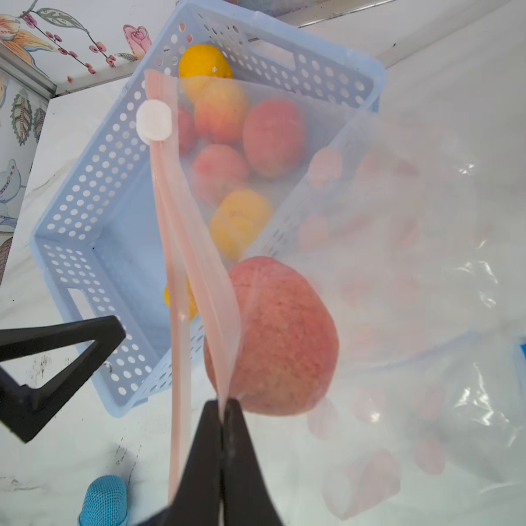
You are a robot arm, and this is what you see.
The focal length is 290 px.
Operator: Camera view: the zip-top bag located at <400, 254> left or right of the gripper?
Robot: Easy: right.
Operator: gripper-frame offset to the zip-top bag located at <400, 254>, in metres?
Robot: Move the gripper 0.152 metres right, 0.025 metres down and 0.161 metres forward.
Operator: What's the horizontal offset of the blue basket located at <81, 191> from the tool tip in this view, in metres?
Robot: It comes to 0.176 metres left.
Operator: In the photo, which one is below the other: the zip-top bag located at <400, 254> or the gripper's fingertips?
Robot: In the photo, the gripper's fingertips are below the zip-top bag located at <400, 254>.
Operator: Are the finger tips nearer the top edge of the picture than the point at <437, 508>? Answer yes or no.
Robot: Yes.
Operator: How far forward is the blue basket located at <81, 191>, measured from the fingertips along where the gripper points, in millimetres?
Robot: 299 millimetres ahead.
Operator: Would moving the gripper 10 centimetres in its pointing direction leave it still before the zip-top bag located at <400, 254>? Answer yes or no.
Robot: yes
